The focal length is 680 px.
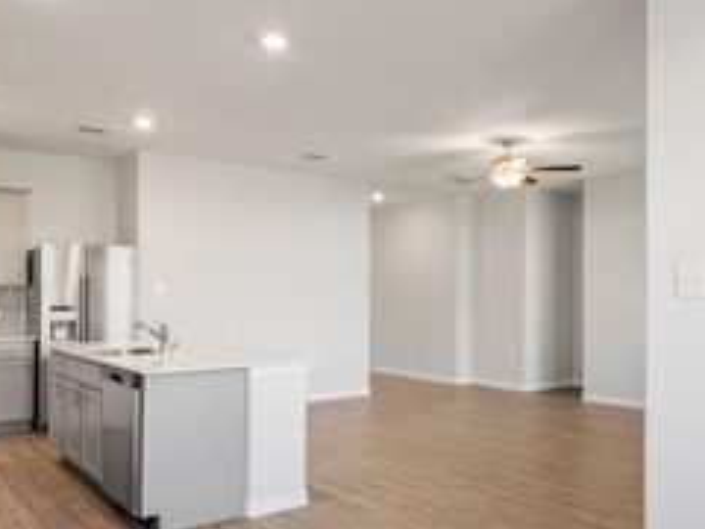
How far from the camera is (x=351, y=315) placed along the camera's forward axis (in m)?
8.71

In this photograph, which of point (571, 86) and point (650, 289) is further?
point (571, 86)

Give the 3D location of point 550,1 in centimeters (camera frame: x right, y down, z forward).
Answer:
(102, -133, 363)

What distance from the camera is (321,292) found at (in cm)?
846

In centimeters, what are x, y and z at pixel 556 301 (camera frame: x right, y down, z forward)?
(295, 58, 990)

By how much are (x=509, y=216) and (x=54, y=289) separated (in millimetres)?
6039

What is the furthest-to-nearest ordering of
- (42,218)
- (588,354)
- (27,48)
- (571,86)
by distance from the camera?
(588,354) → (42,218) → (571,86) → (27,48)

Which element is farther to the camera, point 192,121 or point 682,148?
point 192,121

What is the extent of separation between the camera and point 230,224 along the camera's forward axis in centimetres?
773

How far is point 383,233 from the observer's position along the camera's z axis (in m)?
11.2

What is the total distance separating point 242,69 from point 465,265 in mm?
6035

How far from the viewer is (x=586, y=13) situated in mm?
3758

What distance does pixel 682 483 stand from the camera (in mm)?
2705

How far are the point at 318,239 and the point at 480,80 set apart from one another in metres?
3.92

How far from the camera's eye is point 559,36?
4083 mm

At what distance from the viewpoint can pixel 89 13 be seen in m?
3.75

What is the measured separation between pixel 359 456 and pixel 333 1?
3.49m

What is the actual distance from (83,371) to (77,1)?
230 centimetres

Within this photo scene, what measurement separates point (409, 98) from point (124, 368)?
296 centimetres

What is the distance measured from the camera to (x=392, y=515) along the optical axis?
13.1 ft

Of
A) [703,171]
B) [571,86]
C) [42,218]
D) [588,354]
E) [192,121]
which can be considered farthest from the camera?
[588,354]

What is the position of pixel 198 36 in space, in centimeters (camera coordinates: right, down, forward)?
(-91, -132, 410)

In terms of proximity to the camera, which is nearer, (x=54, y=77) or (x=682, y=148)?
(x=682, y=148)
